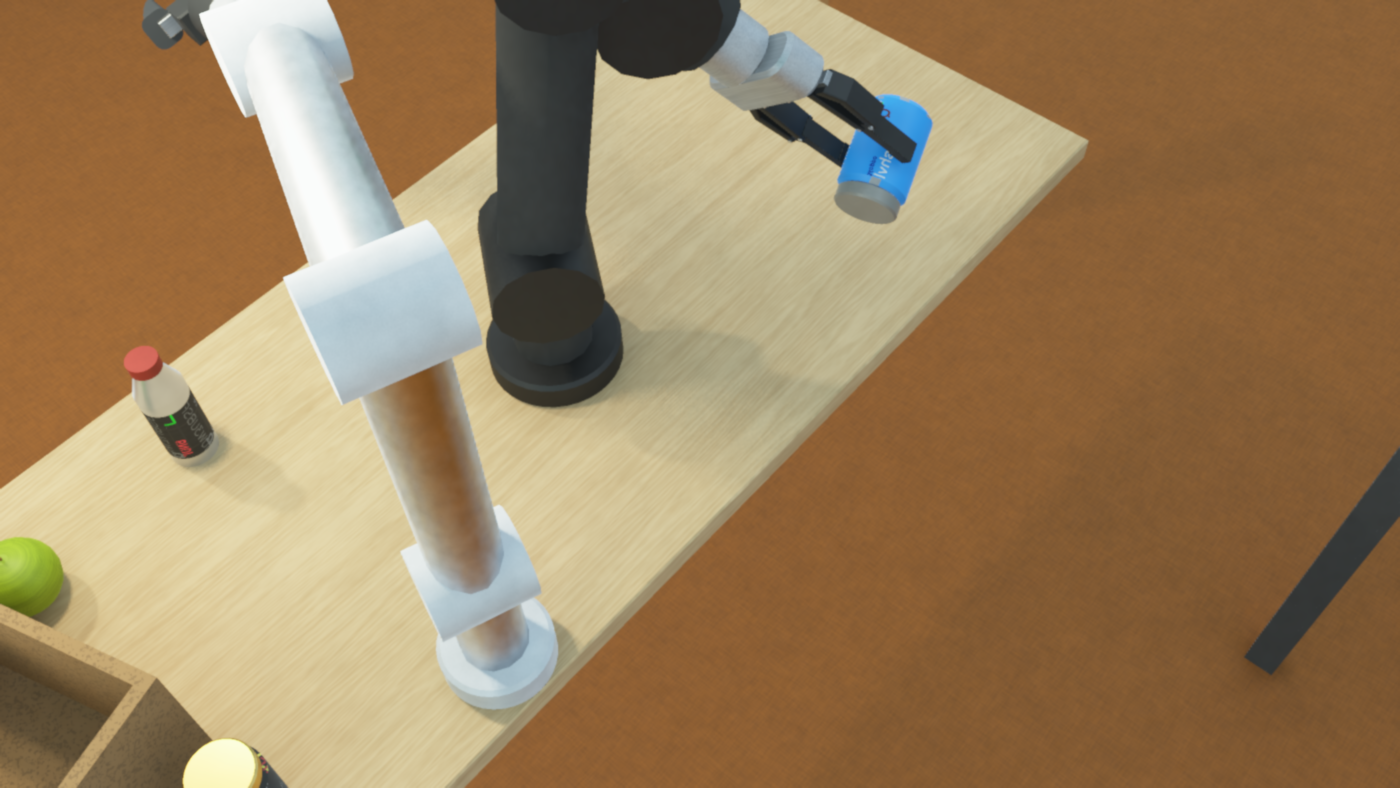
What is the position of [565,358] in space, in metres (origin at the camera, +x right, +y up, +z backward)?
(-0.133, 0.035, -1.300)

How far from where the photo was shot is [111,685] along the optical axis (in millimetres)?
1012

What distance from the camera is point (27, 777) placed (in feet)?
3.631

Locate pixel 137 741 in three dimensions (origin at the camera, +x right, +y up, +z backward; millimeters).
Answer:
(-418, -258, -981)

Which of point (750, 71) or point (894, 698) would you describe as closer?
point (750, 71)

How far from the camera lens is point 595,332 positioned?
4.354ft

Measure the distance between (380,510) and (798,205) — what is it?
56.6cm

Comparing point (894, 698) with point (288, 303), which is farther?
point (894, 698)

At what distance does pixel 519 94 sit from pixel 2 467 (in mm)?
1797

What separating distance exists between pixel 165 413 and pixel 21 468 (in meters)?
1.388

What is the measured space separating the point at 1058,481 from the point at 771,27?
1.056m

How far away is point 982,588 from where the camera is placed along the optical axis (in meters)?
2.200

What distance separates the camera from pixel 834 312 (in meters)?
1.379

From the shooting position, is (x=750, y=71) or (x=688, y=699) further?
(x=688, y=699)

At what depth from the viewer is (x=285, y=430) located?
1.309 m

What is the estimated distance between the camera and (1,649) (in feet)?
3.613

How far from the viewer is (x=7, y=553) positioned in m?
1.159
